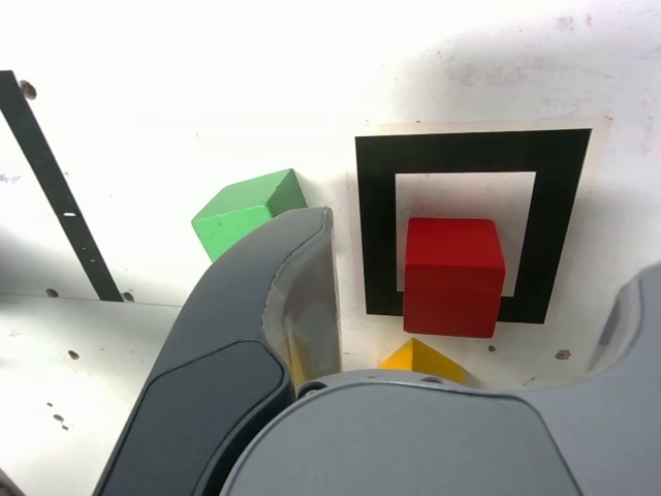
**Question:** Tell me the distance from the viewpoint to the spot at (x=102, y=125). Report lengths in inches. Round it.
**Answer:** Around 8 in.

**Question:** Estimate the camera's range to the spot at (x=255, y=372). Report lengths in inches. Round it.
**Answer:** Around 3 in.

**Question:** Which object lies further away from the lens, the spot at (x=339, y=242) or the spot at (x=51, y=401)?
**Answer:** The spot at (x=51, y=401).

